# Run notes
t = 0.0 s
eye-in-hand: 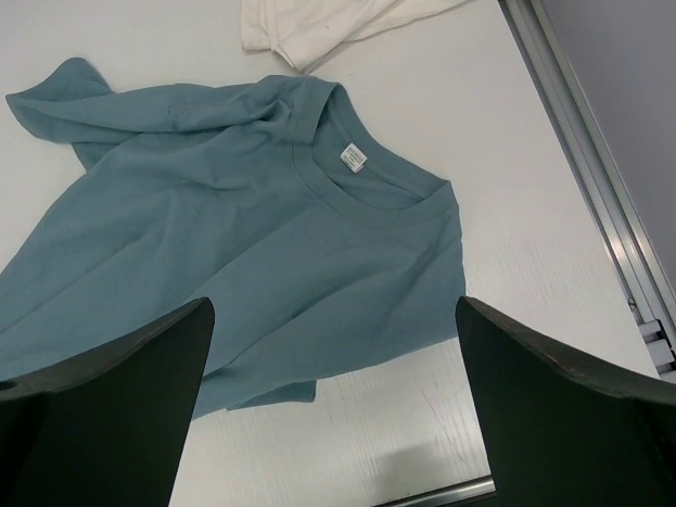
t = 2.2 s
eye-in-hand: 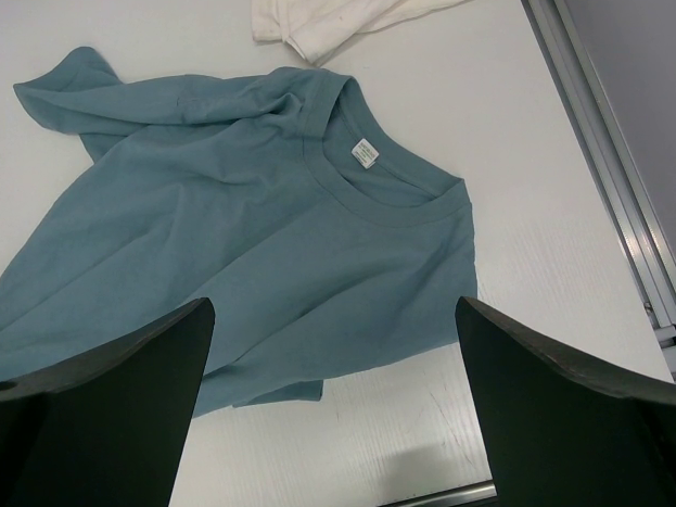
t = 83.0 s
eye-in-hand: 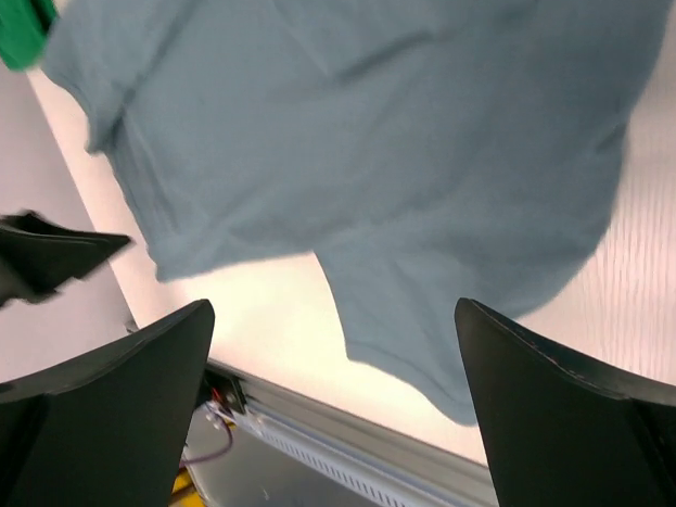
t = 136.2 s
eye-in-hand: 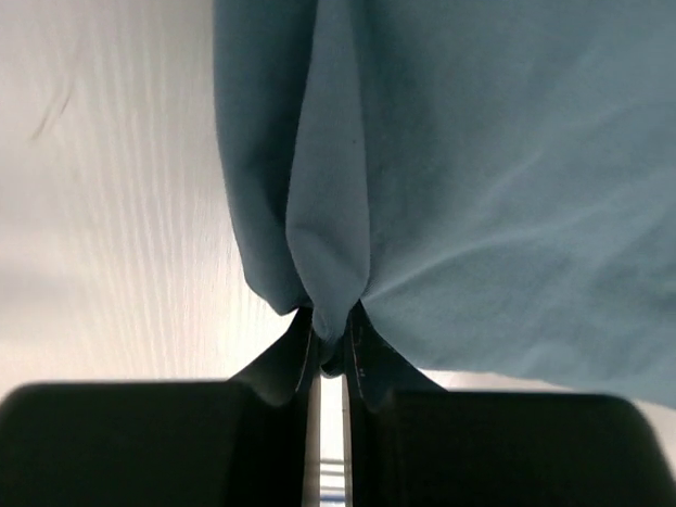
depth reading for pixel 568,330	7.9 in
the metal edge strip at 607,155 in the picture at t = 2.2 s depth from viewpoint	16.7 in
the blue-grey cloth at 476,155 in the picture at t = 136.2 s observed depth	5.4 in
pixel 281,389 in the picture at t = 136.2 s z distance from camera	2.8 in
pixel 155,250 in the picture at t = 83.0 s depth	24.9 in
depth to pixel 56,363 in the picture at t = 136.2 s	8.2 in
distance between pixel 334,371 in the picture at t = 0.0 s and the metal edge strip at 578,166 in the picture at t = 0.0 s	12.6 in
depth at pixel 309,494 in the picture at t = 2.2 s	15.9 in
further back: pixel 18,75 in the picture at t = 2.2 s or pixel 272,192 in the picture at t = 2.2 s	pixel 18,75 in the picture at t = 2.2 s
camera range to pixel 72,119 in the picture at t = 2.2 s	18.8 in
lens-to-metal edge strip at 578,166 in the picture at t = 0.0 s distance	16.9 in
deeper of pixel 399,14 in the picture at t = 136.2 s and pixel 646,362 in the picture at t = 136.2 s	pixel 646,362 in the picture at t = 136.2 s
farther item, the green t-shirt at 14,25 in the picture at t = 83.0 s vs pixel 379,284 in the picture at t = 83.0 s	the green t-shirt at 14,25 in the picture at t = 83.0 s
